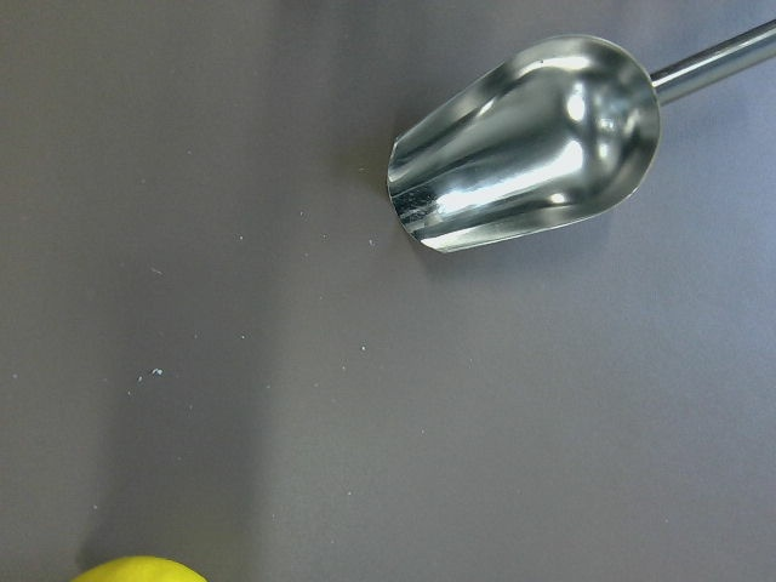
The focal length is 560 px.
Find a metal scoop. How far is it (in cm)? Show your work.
Position in the image: (528, 138)
Endpoints: (550, 39), (624, 199)
Apparent size = √((624 − 550)² + (199 − 39)²) = 176 px
Actual size ≈ 9.4 cm
Depth = focal length × actual size ÷ apparent size = 560 × 9.4 ÷ 176 = 29.9 cm
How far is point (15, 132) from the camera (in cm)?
31.5
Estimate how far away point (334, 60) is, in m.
0.328
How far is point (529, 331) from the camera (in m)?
0.342
